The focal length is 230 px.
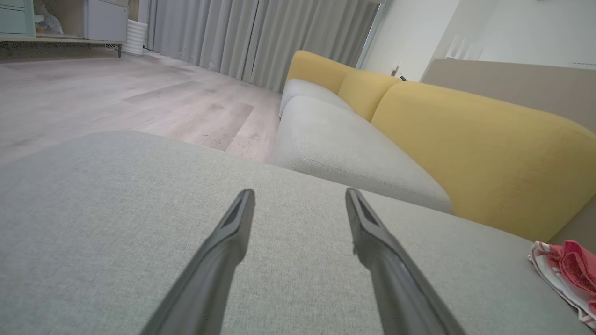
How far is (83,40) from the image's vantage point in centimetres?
180.6

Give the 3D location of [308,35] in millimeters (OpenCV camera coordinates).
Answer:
(154, -1854, 3260)

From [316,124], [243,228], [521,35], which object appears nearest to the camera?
[243,228]

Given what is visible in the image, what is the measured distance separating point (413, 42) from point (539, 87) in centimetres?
133.2

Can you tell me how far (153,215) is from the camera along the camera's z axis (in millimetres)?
222

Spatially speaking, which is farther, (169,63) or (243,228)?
(169,63)

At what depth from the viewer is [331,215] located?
315 millimetres

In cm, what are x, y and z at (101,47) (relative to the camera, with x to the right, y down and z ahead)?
(-214.7, -131.8, 244.5)

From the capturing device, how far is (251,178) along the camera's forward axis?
0.346m

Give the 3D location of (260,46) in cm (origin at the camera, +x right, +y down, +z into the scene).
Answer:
(-52.8, -172.4, 328.7)

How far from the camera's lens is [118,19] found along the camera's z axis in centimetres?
210.1

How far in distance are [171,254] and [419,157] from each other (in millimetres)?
1060

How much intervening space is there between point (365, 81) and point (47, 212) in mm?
2091

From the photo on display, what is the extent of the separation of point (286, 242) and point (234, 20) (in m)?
3.668

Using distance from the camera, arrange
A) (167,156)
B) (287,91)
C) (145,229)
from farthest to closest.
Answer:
(287,91) → (167,156) → (145,229)

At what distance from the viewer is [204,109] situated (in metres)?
1.730

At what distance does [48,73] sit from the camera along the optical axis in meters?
1.388

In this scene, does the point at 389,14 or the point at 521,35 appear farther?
the point at 389,14

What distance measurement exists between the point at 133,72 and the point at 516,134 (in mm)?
2571

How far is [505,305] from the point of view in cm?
25.5

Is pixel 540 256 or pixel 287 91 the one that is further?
pixel 287 91

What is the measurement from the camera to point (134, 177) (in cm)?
26.7

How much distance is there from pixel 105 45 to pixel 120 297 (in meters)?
3.356
